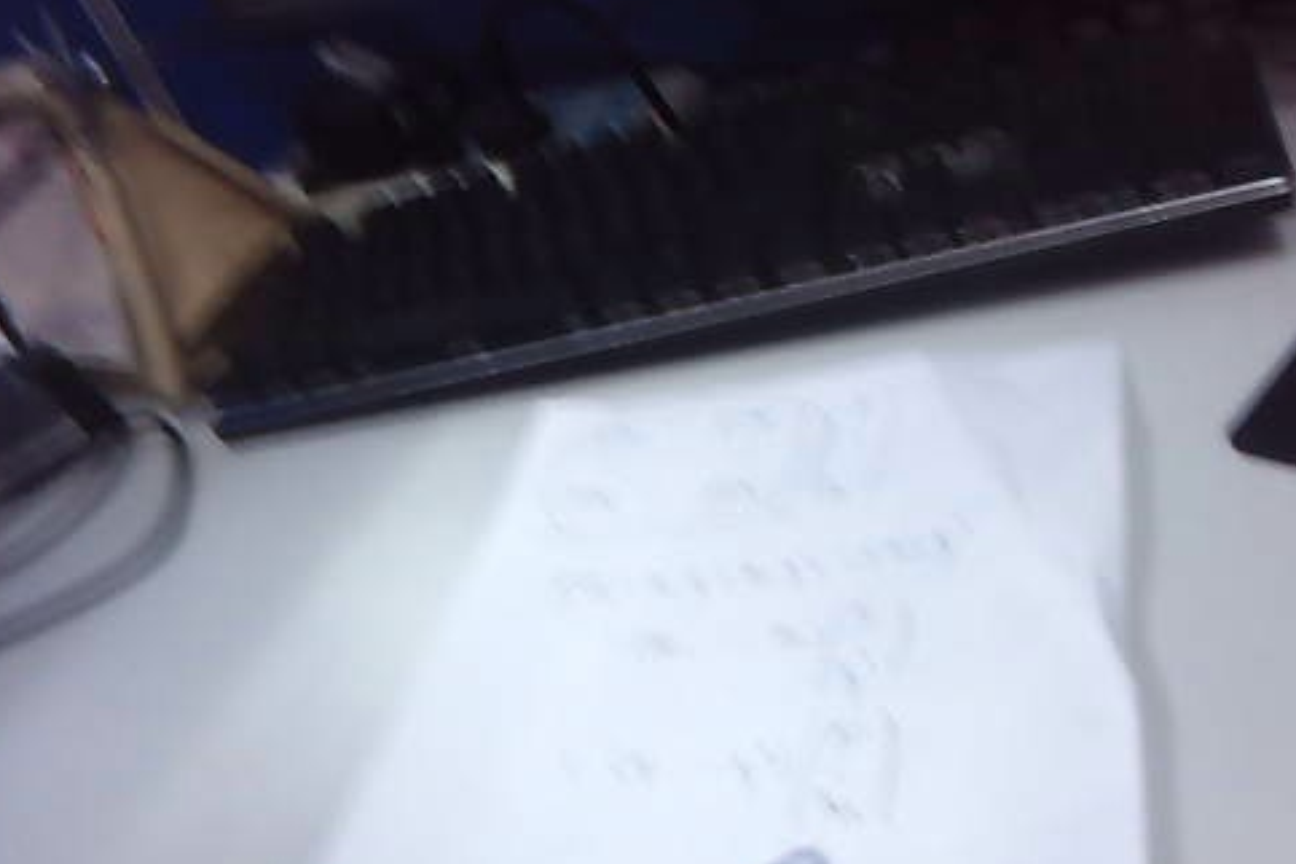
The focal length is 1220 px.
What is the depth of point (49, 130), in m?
0.54
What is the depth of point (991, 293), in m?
0.43
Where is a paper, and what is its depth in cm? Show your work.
Location: (768, 621)
Edge pixels: (398, 723), (1133, 712)
Span in pixels = sqrt((1133 - 398)**2 + (723 - 712)**2) = 735 px
Physical span ~ 20.5 cm
Distance = focal length * physical span / span in pixels = 1220 * 20.5 / 735 = 34.0 cm
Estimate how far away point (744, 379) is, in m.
0.45
